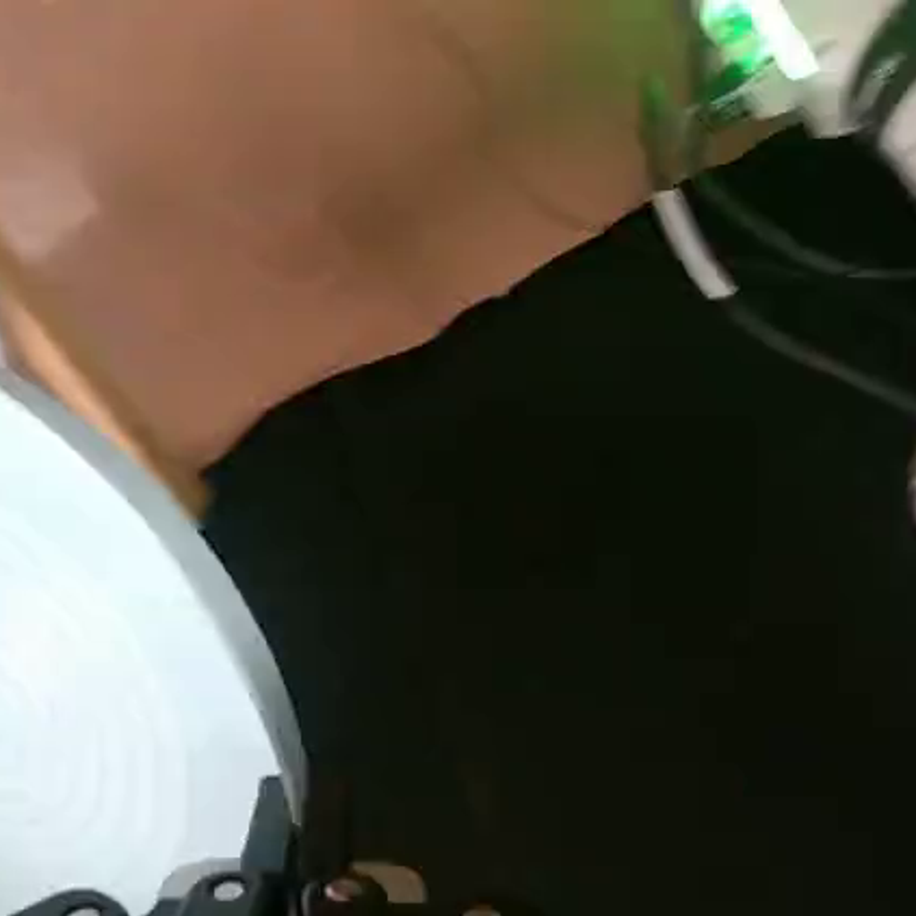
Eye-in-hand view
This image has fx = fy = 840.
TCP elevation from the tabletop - 15 in
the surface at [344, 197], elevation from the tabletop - 0 in
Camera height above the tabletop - 16 in
